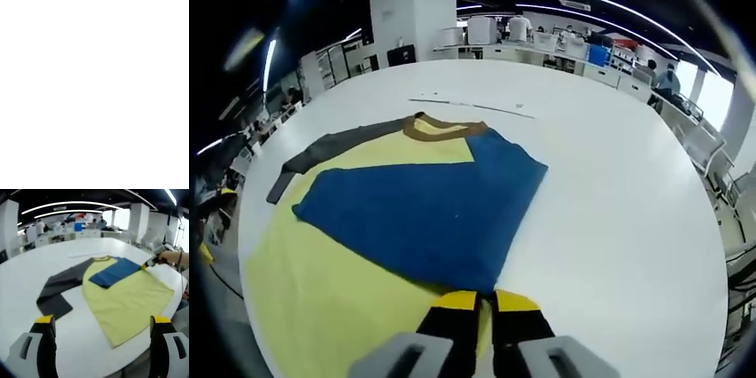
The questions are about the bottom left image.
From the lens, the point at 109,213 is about 447.0 cm away.
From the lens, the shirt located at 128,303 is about 24.2 cm away.
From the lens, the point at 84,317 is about 20.8 cm away.
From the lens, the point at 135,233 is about 337.4 cm away.
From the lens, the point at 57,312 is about 21.6 cm away.
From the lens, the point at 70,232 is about 193.6 cm away.
